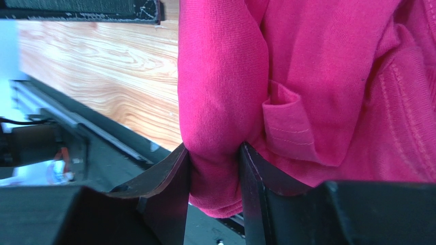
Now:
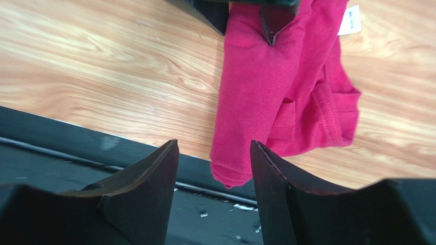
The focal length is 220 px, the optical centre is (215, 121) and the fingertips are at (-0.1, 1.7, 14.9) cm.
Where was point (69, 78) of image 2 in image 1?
[123, 89]
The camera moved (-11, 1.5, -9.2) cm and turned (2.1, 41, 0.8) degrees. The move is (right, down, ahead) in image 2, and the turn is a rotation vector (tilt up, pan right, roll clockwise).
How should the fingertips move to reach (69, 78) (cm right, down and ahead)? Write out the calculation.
Match in image 1: (123, 89)
Lens distortion: small
With the camera's turn undone = (123, 89) rotated by (-2.1, -41, -0.8) degrees = (-228, 72)
Shift in x = -228 - 69 = -297 px
Pixels from centre = -228 - 215 = -443 px
Depth = (focal length * move right - pixels from centre * move ahead) / shift = (220 * (-11) - (-443) * (-9.2)) / (-297) = (-2420 - 4075.6) / (-297) = -6495.6 / (-297) = 21.9 cm
Right of the camera = (x - centre x) * depth / focal length = (69 - 215) * 21.9 / 220 = -14.5 cm
Down from the camera = (y - centre y) * depth / focal length = (78 - 121) * 21.9 / 220 = -4.3 cm
From the fingertips = (right, down, depth) - fingertips = (-14.5, -4.3, 21.9) - (-0.1, 1.7, 14.9) = (-14.4, -6.0, 7.0) cm
If I closed now, would that point be between the fingertips? no
